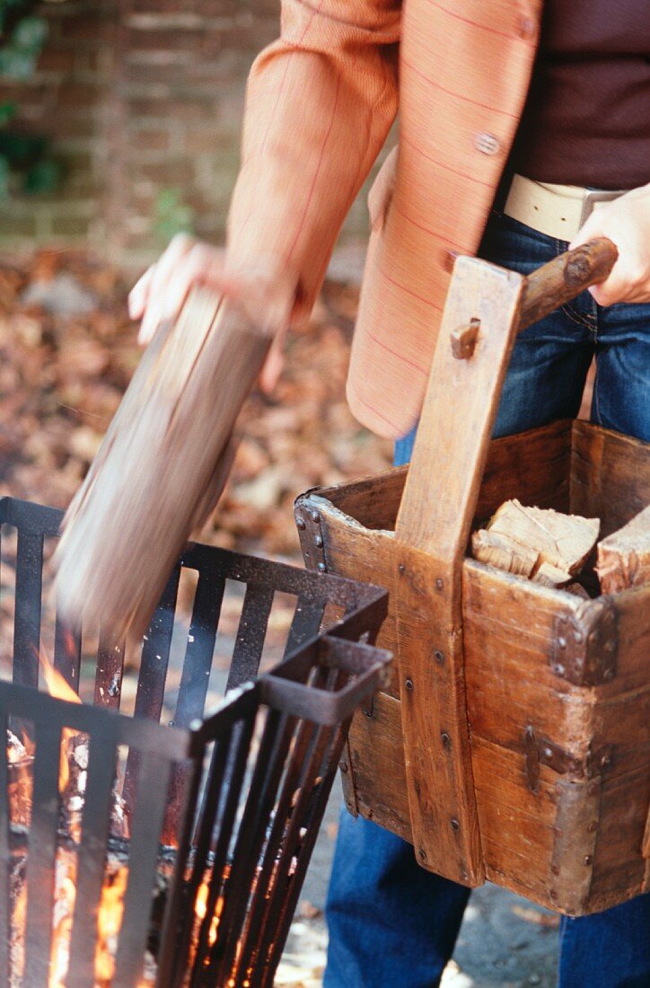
Lengthwise, the wooden handle at (450, 526) comes in at around 1.4 feet.
The estimated width of the blurred log at (159, 465) is 0.3 feet.
